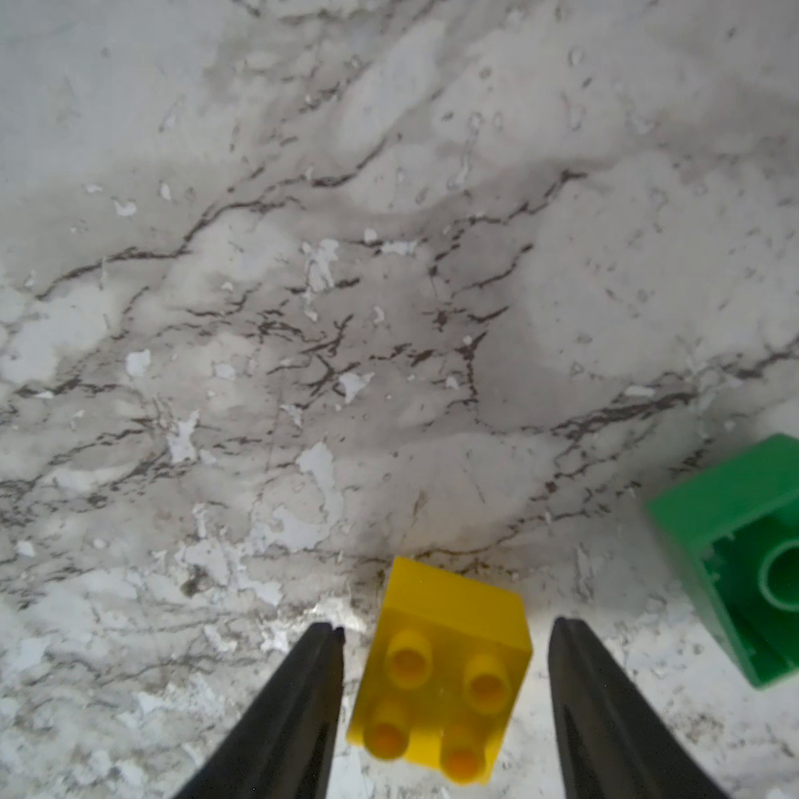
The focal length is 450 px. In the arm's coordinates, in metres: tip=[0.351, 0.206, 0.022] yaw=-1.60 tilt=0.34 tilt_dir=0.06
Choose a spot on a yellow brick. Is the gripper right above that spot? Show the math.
Yellow brick: at (441, 686)
Spot straight below the gripper: (437, 652)
Gap right in the image ~ 0.001 m
Gap up in the image ~ -0.003 m
Image right, in the arm's axes = (cos(yaw), sin(yaw)) = (cos(-1.60), sin(-1.60)) = (-0.029, -1.000)
Image up, in the arm's axes = (-sin(yaw), cos(yaw)) = (1.000, -0.029)
Move = gap right * image right + gap up * image up = 0.001 * (-0.029, -1.000) + (-0.003) * (1.000, -0.029) = (-0.003, -0.001) m
New position = tip + move = (0.351, 0.206) + (-0.003, -0.001) = (0.348, 0.205) m
Distance to move = sqrt((-0.003)**2 + (-0.001)**2) = 0.003 m
Lined up (within 0.02 m)? 0.003 < 0.02, so yes
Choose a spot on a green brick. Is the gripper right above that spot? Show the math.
Green brick: at (780, 562)
Spot straight below the gripper: (437, 652)
Gap right in the image ~ 0.067 m
Gap up in the image ~ 0.022 m
Image right, in the arm's axes = (cos(yaw), sin(yaw)) = (cos(-1.60), sin(-1.60)) = (-0.029, -1.000)
Image up, in the arm's axes = (-sin(yaw), cos(yaw)) = (1.000, -0.029)
Move = gap right * image right + gap up * image up = 0.067 * (-0.029, -1.000) + 0.022 * (1.000, -0.029) = (0.020, -0.068) m
New position = tip + move = (0.351, 0.206) + (0.020, -0.068) = (0.371, 0.138) m
Distance to move = sqrt(0.020**2 + (-0.068)**2) = 0.071 m
Lined up (within 0.02 m)? 0.071 >= 0.02, so no
